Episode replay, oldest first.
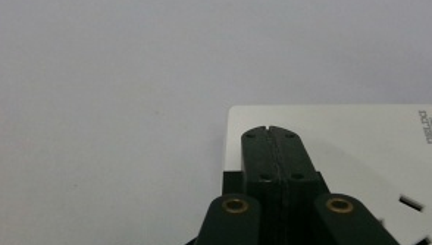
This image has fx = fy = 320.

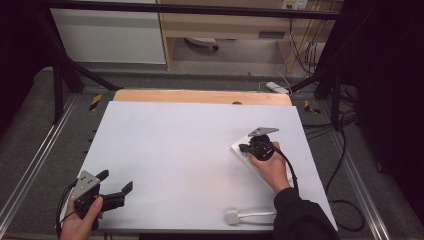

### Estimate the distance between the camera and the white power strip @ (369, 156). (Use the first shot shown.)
approx. 113mm

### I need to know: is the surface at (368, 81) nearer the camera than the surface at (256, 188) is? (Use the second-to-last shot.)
no

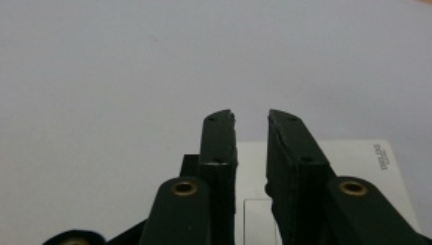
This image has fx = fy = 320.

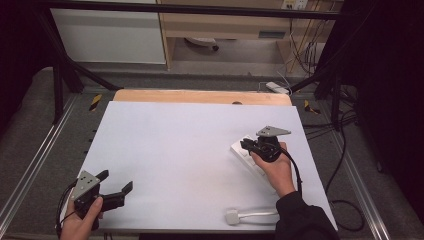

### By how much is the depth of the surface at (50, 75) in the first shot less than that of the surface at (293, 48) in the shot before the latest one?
65mm

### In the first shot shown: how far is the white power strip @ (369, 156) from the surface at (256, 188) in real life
approx. 59mm

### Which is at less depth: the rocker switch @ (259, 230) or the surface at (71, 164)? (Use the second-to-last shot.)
the rocker switch @ (259, 230)

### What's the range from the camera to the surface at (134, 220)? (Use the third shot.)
approx. 178mm

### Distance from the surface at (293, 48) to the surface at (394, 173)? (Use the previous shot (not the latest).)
approx. 132mm

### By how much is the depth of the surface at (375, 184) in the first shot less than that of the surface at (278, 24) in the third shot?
167mm

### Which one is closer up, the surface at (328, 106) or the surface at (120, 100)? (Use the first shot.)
the surface at (328, 106)

